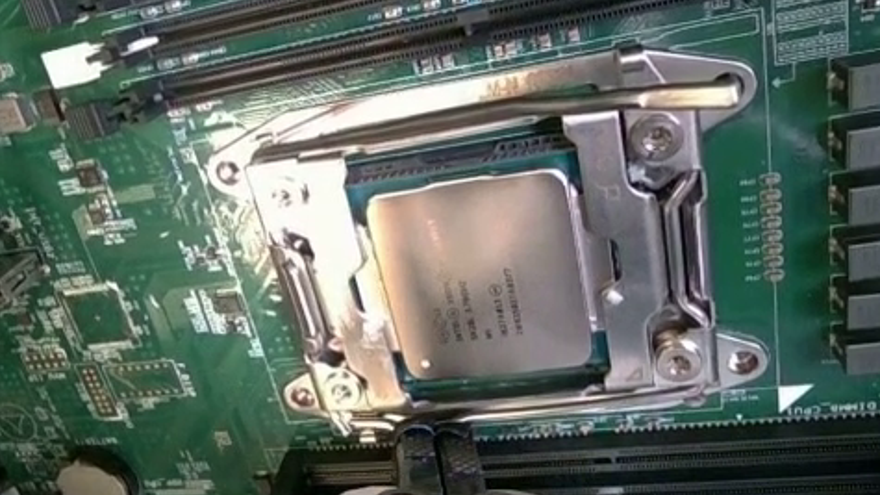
When the cpu and the metal-framed socket are slid together sideways, which edge of the cpu makes contact, right or left?
Right
Cropping steadily from the right border, which object starts losing pixels first: the cpu or the metal-framed socket?
The metal-framed socket
